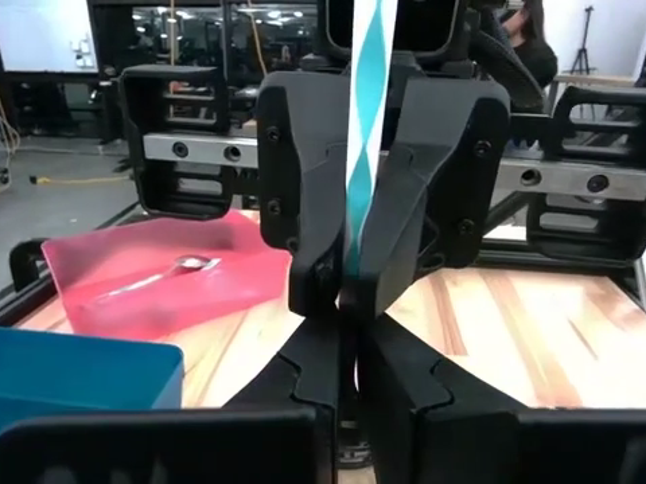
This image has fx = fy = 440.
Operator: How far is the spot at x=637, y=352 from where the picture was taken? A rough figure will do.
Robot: 18 inches
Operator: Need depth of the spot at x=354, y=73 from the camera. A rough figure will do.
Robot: 4 inches
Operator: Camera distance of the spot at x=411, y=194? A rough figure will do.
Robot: 4 inches
